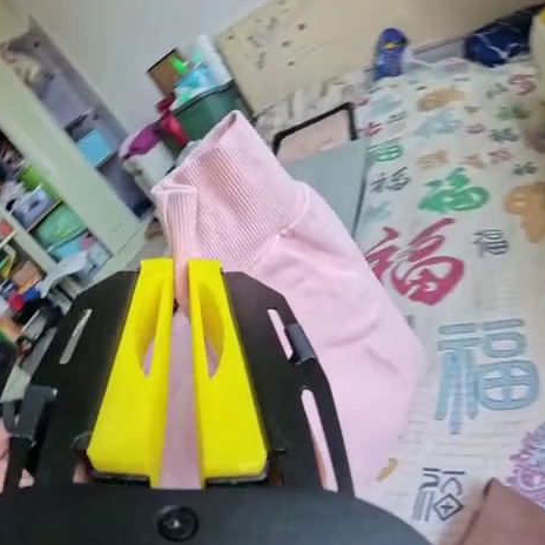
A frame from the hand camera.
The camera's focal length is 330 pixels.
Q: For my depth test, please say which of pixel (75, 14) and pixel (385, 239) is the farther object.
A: Pixel (75, 14)
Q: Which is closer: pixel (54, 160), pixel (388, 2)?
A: Pixel (388, 2)
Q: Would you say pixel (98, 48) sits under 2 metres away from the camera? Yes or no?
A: No
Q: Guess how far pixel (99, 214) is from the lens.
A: Roughly 3.23 metres
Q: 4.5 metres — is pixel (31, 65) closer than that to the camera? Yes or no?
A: Yes
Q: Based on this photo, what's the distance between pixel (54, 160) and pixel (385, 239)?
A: Roughly 3.32 metres
